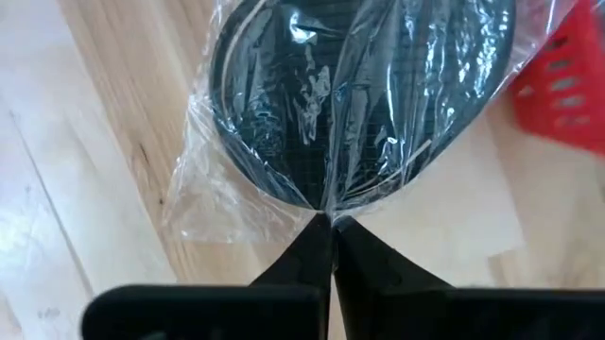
Operator: How far into the scene is pixel (411, 74), counting from the camera?
Robot: Approximately 0.088 metres.
Operator: Can you measure pixel (319, 89) to pixel (549, 195)?
Robot: Approximately 0.139 metres.
Operator: Seen from the camera, which is farther off, pixel (425, 140) or pixel (549, 195)?
Robot: Pixel (549, 195).
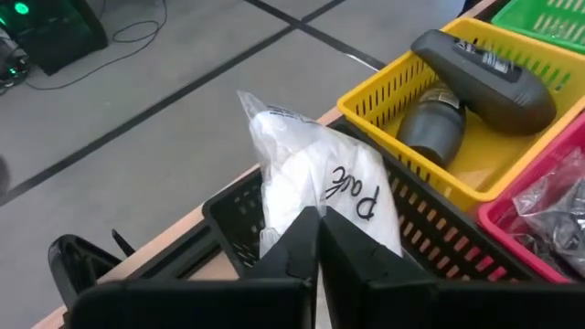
Operator: How far into the scene is pixel (462, 187), counting from the camera?
Robot: Approximately 0.155 metres.
Operator: Can you measure pixel (144, 48) to pixel (211, 124)?
Robot: Approximately 1.137 metres.
Operator: Seen from the camera, which is farther off, pixel (199, 56) or pixel (61, 213)?
Robot: Pixel (199, 56).
